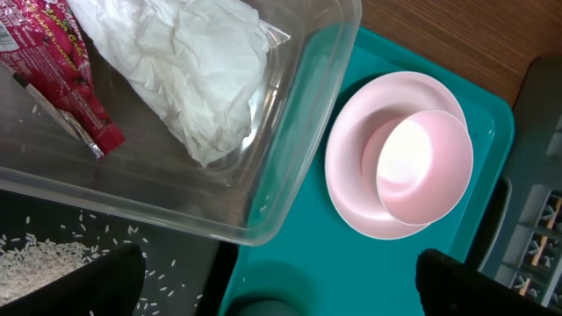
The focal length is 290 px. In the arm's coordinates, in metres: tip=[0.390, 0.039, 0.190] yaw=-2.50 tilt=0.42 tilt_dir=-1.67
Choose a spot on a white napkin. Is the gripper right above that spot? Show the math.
White napkin: pixel (186, 46)
Where the gripper would land: (223, 164)
Gap right in the image ≈ -0.031 m
Gap up in the image ≈ 0.098 m
Image right, in the arm's axes = (cos(yaw), sin(yaw)) = (cos(-2.50), sin(-2.50)) = (-0.801, -0.598)
Image up, in the arm's axes = (-sin(yaw), cos(yaw)) = (0.598, -0.801)
Move = gap right * image right + gap up * image up = -0.031 * (-0.801, -0.598) + 0.098 * (0.598, -0.801) = (0.083, -0.060) m
Goal = tip + move = (0.390, 0.039) + (0.083, -0.060) = (0.473, -0.021) m
Length of the move = sqrt(0.083^2 + (-0.060)^2) = 0.102 m
Lined up (within 0.02 m)? 0.102 >= 0.02, so no
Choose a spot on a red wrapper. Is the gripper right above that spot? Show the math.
Red wrapper: pixel (44, 52)
Where the gripper would land: (223, 164)
Gap right in the image ≈ -0.124 m
Gap up in the image ≈ 0.089 m
Image right, in the arm's axes = (cos(yaw), sin(yaw)) = (cos(-2.50), sin(-2.50)) = (-0.801, -0.598)
Image up, in the arm's axes = (-sin(yaw), cos(yaw)) = (0.598, -0.801)
Move = gap right * image right + gap up * image up = -0.124 * (-0.801, -0.598) + 0.089 * (0.598, -0.801) = (0.153, 0.003) m
Goal = tip + move = (0.390, 0.039) + (0.153, 0.003) = (0.543, 0.042) m
Length of the move = sqrt(0.153^2 + 0.003^2) = 0.153 m
Lined up (within 0.02 m)? 0.153 >= 0.02, so no
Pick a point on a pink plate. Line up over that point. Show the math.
Pink plate: pixel (405, 92)
Where the gripper would land: (223, 164)
Gap right in the image ≈ 0.199 m
Gap up in the image ≈ 0.075 m
Image right, in the arm's axes = (cos(yaw), sin(yaw)) = (cos(-2.50), sin(-2.50)) = (-0.801, -0.598)
Image up, in the arm's axes = (-sin(yaw), cos(yaw)) = (0.598, -0.801)
Move = gap right * image right + gap up * image up = 0.199 * (-0.801, -0.598) + 0.075 * (0.598, -0.801) = (-0.115, -0.179) m
Goal = tip + move = (0.390, 0.039) + (-0.115, -0.179) = (0.275, -0.140) m
Length of the move = sqrt((-0.115)^2 + (-0.179)^2) = 0.213 m
Lined up before the move (within 0.02 m)? 0.213 >= 0.02, so no
